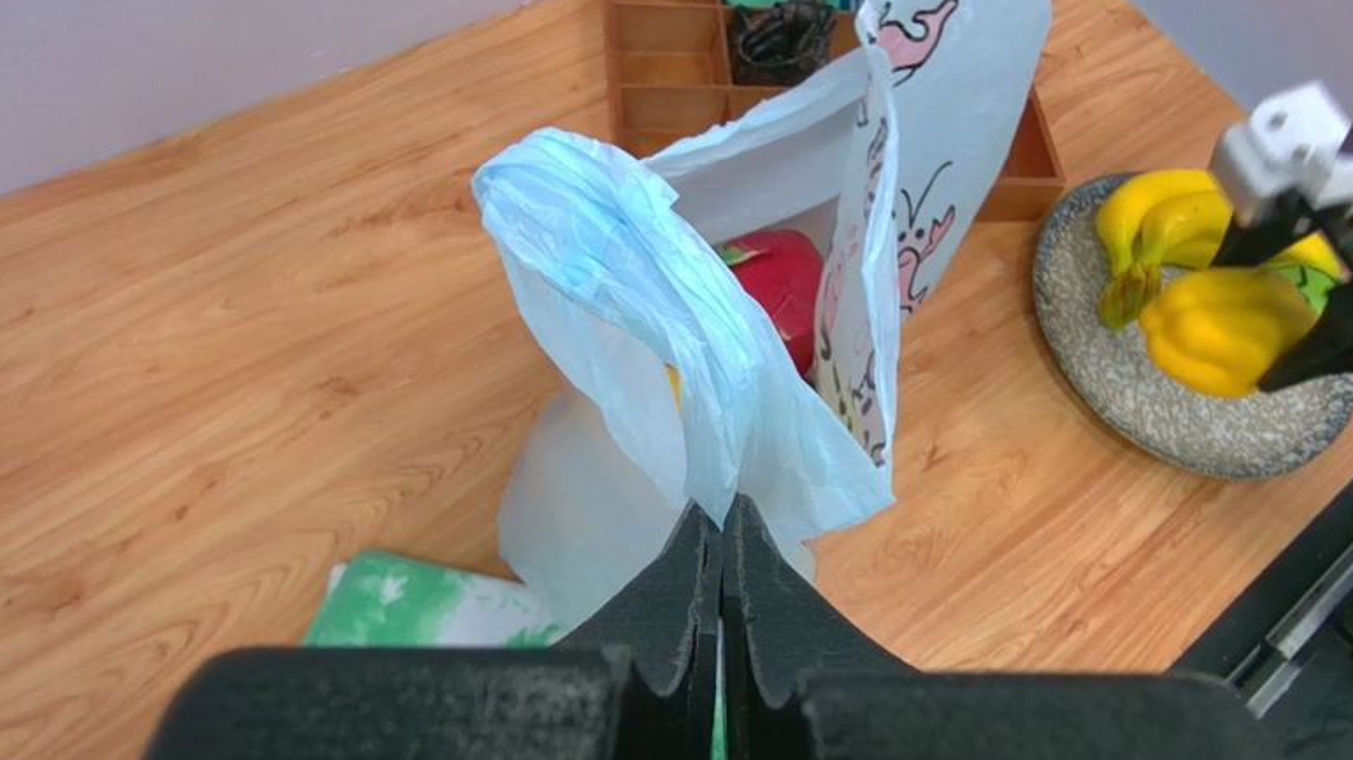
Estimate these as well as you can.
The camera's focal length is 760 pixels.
Operator: Turned upside down by a half turn, would the image show the banana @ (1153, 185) in its left half?
Robot: yes
Operator: Viewing this photo on a small screen that starts at the top and scrolls down, which of the yellow pepper @ (1227, 316) or the banana comes into view last?
Robot: the yellow pepper
Operator: Sorting by position in the frame with the lowest in the image listed first, which of the yellow pepper @ (1227, 316) or the banana comes first?
Robot: the yellow pepper
